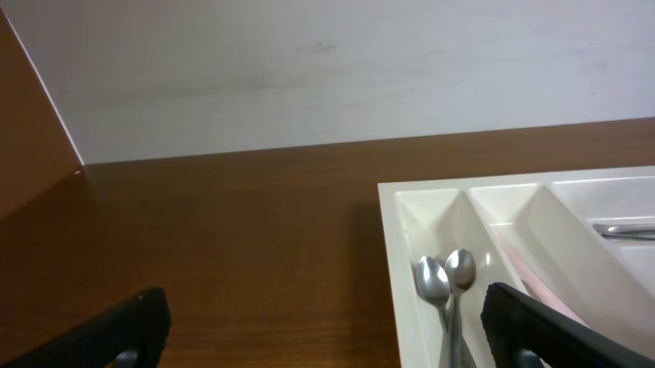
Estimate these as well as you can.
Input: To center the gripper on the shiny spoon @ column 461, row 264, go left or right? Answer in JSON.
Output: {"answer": "right"}
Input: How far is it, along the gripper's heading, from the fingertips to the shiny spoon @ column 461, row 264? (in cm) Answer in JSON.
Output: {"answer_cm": 16.6}
